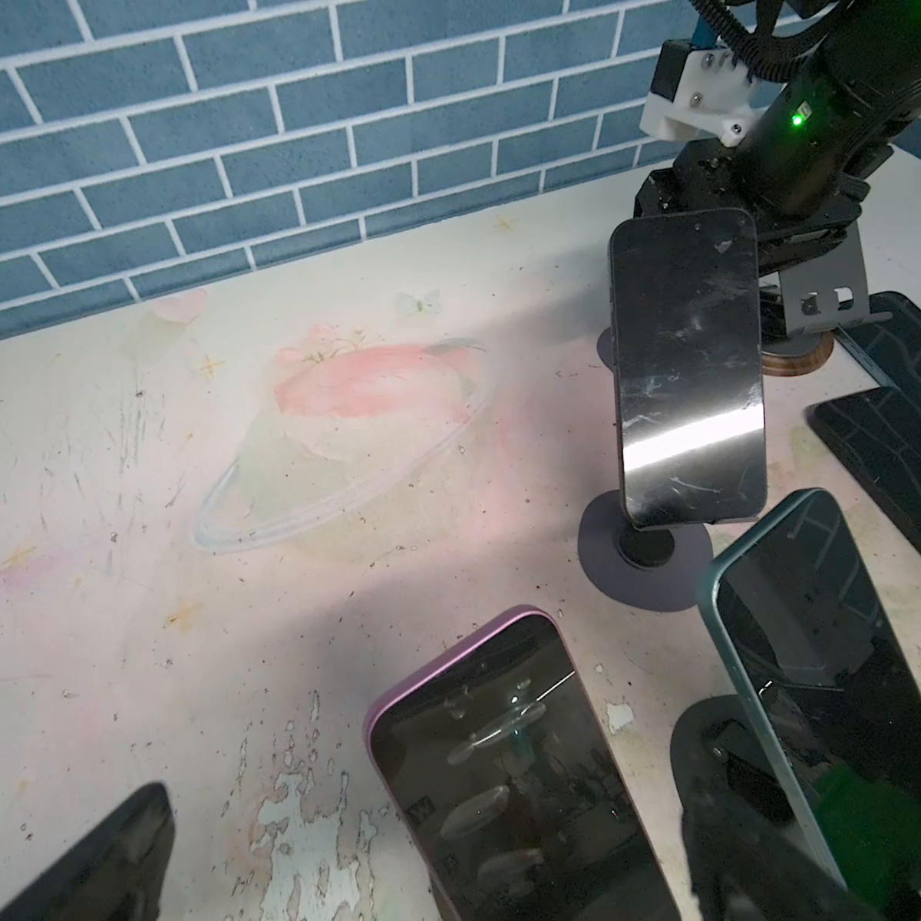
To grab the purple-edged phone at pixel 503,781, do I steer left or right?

Right.

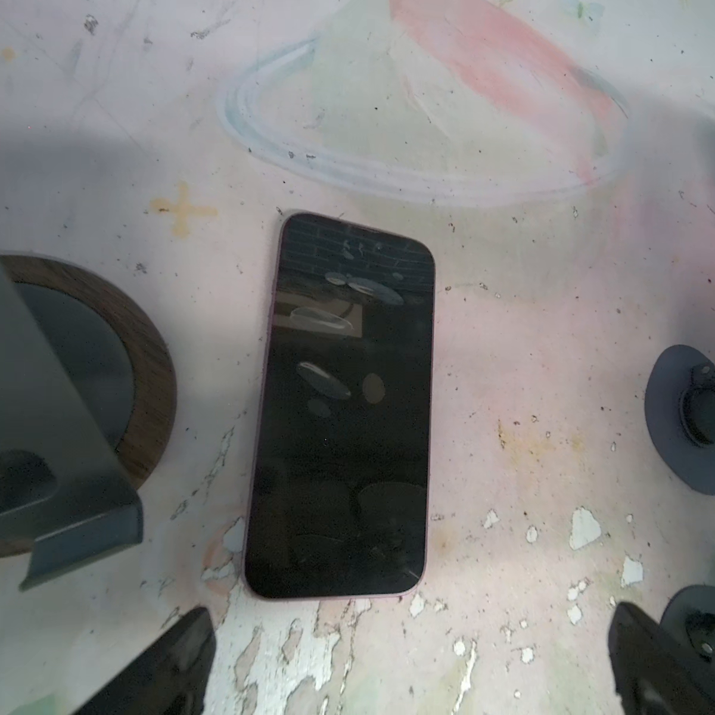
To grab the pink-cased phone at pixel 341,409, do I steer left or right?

Left.

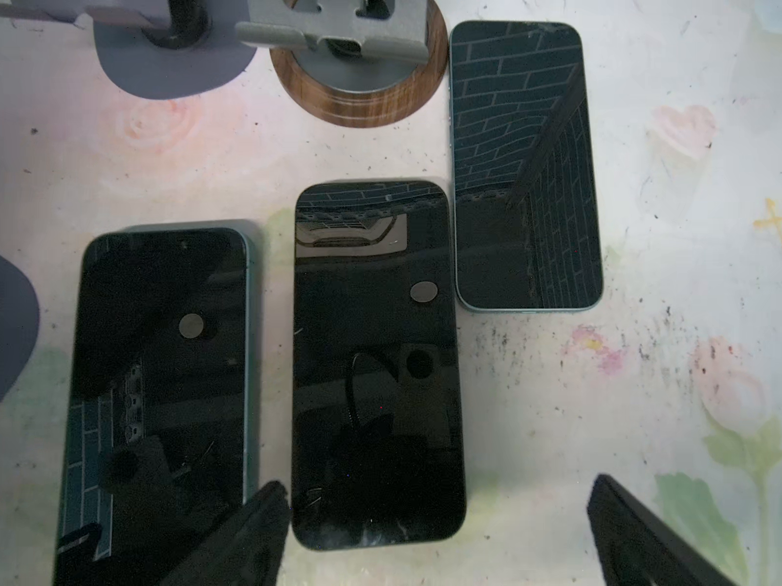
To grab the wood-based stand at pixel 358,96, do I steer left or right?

Left.

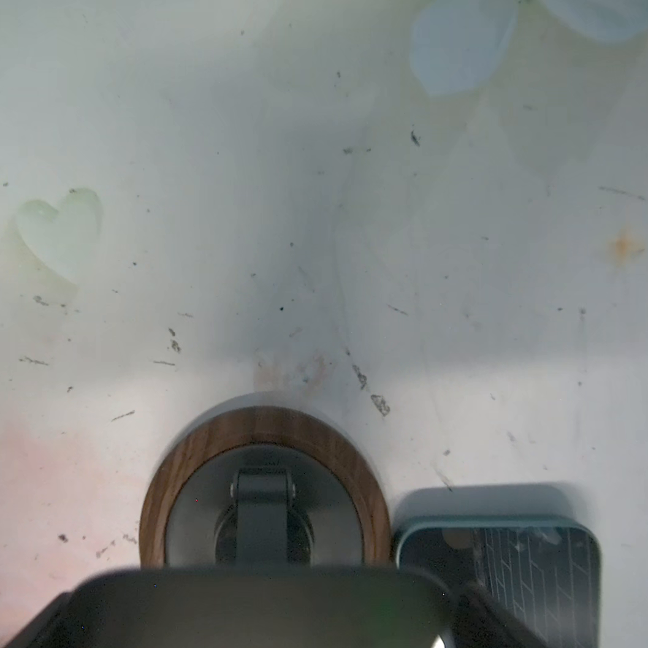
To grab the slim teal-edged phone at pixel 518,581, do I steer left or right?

Right.

